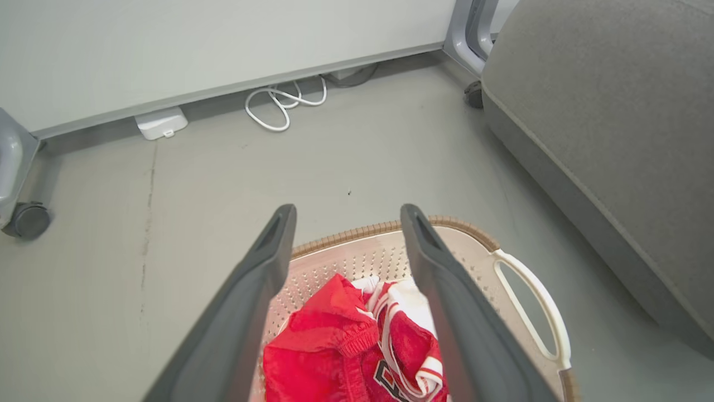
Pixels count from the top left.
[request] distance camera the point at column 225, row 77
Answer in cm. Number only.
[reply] 54.0
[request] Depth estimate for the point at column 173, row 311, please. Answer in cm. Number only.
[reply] 37.9
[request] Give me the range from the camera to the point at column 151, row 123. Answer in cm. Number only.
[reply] 55.4
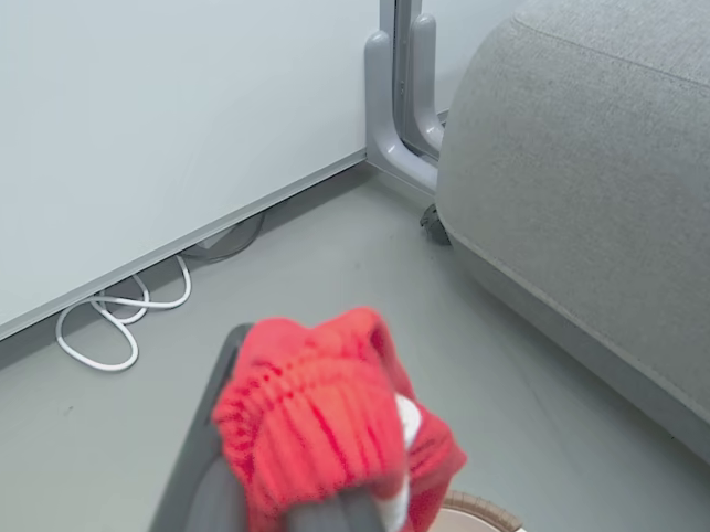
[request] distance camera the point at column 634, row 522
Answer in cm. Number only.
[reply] 49.3
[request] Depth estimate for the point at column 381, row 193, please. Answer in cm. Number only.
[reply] 87.2
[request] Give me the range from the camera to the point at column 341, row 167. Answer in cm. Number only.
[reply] 81.3
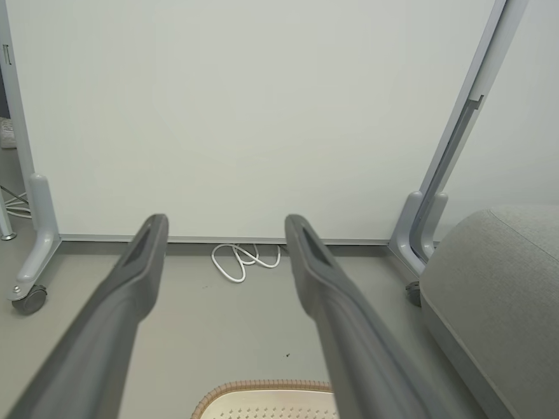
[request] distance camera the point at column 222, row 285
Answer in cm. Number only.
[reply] 77.1
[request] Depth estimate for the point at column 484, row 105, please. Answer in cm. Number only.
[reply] 78.3
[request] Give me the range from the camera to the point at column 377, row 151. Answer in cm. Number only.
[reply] 78.6
